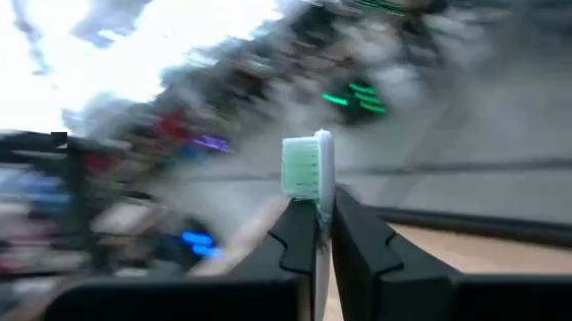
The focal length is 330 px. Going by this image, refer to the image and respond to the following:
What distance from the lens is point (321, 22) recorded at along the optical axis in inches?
153.80

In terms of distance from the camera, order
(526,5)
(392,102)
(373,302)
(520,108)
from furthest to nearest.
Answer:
(392,102), (526,5), (520,108), (373,302)

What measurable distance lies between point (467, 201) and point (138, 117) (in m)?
4.406

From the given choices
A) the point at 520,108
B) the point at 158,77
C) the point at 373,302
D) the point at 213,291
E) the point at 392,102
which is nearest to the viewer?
the point at 213,291

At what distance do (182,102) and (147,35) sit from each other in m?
1.001

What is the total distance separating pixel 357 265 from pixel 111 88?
16.860 feet

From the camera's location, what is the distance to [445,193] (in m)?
1.943

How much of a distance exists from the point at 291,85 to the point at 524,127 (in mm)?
2869

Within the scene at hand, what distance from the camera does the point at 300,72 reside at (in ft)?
13.896

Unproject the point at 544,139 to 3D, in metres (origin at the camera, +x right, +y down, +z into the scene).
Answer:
(1.471, -0.119, 1.823)

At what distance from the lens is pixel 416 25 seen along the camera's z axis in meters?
3.378

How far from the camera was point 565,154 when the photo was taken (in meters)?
1.642

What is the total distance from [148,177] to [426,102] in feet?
13.169

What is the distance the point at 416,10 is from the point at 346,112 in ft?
4.267

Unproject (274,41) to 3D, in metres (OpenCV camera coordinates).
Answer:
(-0.152, -1.579, 4.300)

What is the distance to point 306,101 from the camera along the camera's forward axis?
432.7 centimetres

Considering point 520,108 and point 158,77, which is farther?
point 158,77

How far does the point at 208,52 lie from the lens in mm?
4548

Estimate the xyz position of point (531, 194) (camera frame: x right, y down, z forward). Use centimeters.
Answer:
(119.5, 16.6, 156.6)

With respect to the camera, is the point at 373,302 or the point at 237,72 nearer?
the point at 373,302

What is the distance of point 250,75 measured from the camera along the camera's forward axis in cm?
458.5

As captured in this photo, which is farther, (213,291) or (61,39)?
(61,39)

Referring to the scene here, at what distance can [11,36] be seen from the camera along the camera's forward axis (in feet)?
10.682
